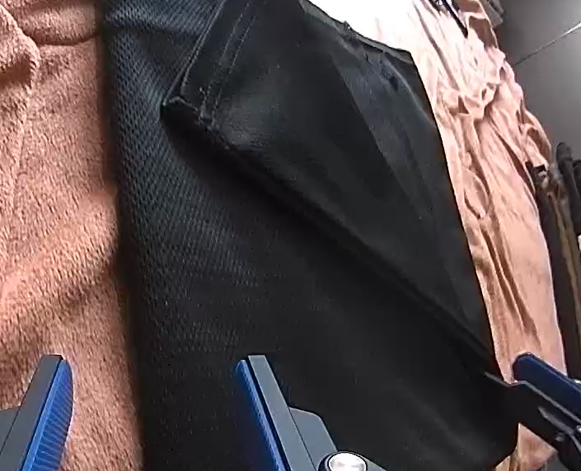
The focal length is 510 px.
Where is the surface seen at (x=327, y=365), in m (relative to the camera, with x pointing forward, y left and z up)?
(0.182, -0.015, -0.047)

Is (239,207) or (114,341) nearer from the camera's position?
(114,341)

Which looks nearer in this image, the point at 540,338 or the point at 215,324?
the point at 215,324

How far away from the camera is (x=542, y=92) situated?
148.4cm

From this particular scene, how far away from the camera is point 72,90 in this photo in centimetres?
15.9

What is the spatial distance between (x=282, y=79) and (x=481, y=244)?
0.798 ft

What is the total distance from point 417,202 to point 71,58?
20.2 cm

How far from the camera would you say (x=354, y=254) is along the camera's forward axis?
21.3cm

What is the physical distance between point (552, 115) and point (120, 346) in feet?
5.460

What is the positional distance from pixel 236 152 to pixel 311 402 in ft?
0.300

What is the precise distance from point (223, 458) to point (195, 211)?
0.078m

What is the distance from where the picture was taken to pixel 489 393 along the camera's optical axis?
267 millimetres

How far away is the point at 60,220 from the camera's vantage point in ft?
0.457

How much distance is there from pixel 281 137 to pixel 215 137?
35 mm

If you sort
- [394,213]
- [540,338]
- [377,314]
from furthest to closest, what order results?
1. [540,338]
2. [394,213]
3. [377,314]

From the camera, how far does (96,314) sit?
13.7 centimetres

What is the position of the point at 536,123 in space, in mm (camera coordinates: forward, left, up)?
(804, -449, 187)

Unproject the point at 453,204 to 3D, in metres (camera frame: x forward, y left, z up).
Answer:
(0.335, -0.114, 0.020)

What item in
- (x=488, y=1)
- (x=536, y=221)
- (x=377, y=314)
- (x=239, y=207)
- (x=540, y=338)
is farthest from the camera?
(x=488, y=1)

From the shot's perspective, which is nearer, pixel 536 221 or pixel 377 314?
pixel 377 314

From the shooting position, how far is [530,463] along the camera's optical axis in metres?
0.362

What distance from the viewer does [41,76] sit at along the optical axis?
0.510 ft

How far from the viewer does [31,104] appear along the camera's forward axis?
0.488ft
